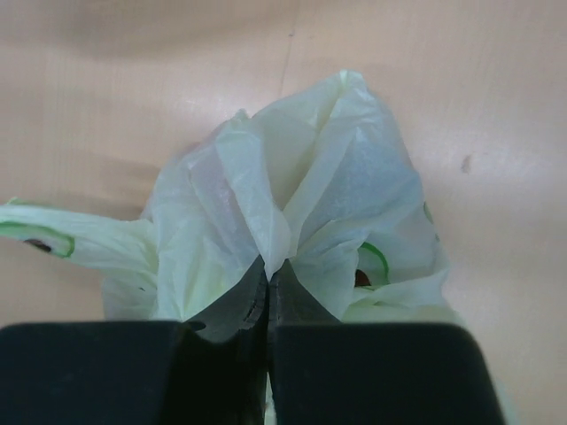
Please tell me the depth of the pale green plastic bag at (x=328, y=195) as seen from the camera. Give it in centimetres. Answer in a sentence. The pale green plastic bag at (x=328, y=195) has a depth from the camera of 23.0 cm.
What depth would a depth sensor at the camera report for the point at (x=457, y=304)? Give it in centimetres. Answer in a sentence. In camera coordinates, the point at (x=457, y=304) has a depth of 25.6 cm.
Estimate the camera's range to the point at (x=88, y=297). Give it in centimetres. Answer in a sentence. From the lens, the point at (x=88, y=297) is about 31.4 cm away.
Checking: how far is the point at (x=322, y=199) from my camera right now? Give it in centimetres. Answer in a sentence. The distance from the camera to the point at (x=322, y=199) is 22.7 cm.
What distance is the point at (x=314, y=232) from the camera at? Give it in centimetres. Answer in a sentence. Along the camera's viewing axis, the point at (x=314, y=232) is 21.8 cm out.
The point at (x=384, y=272) — depth? Give it in centimetres. Answer in a sentence. In this image, the depth of the point at (x=384, y=272) is roughly 25.0 cm.
